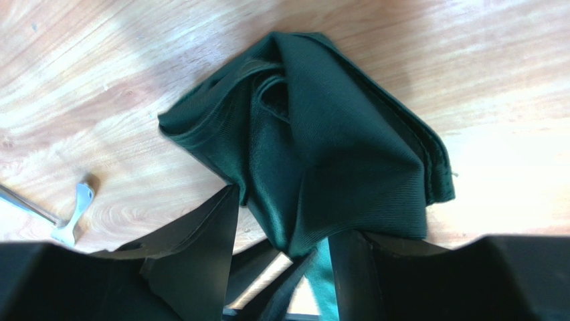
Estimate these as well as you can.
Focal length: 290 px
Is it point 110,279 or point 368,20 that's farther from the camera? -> Point 368,20.
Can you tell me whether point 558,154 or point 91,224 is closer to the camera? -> Point 558,154.
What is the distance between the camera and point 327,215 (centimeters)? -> About 11.2 cm.
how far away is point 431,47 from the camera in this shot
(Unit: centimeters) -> About 10.2 cm.
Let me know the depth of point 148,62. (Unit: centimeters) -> About 13.5 cm.
